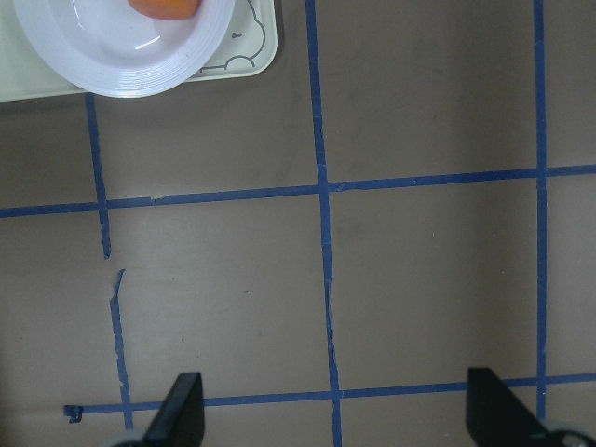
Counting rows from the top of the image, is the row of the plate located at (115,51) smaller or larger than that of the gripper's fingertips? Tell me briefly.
The row number is smaller for the plate located at (115,51).
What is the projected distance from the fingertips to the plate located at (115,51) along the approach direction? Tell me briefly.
About 12.7 inches.
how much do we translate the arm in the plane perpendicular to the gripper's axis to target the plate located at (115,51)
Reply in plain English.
Needs 8.3 inches to the left and 8.1 inches up to point at the plate located at (115,51).
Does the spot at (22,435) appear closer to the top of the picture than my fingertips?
No.
